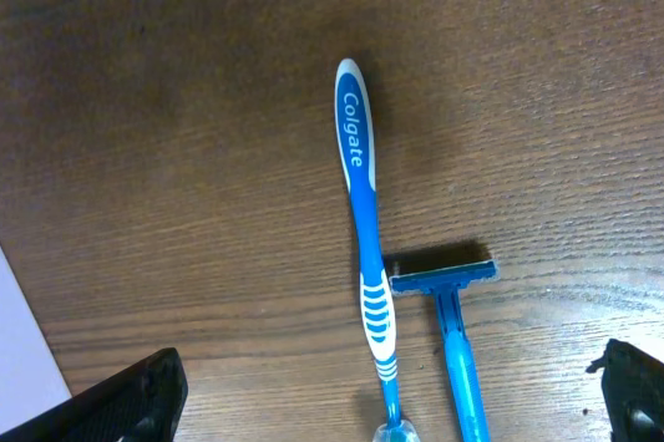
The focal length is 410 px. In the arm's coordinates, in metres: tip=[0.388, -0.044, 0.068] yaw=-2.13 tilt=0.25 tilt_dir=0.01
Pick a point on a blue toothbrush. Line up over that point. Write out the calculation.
Blue toothbrush: at (360, 159)
Going straight down, the gripper lands at: (400, 276)
Offset right in the image ~ -0.016 m
Offset up in the image ~ 0.044 m
Image right, in the arm's axes = (cos(yaw), sin(yaw)) = (cos(-2.13), sin(-2.13)) = (-0.531, -0.848)
Image up, in the arm's axes = (-sin(yaw), cos(yaw)) = (0.848, -0.531)
Move = offset right * image right + offset up * image up = -0.016 * (-0.531, -0.848) + 0.044 * (0.848, -0.531) = (0.046, -0.010) m
Goal = tip + move = (0.388, -0.044) + (0.046, -0.010) = (0.434, -0.054) m
Length of the move = sqrt(0.046**2 + (-0.010)**2) = 0.047 m
Lined up already (within 0.02 m)? 0.047 >= 0.02, so no
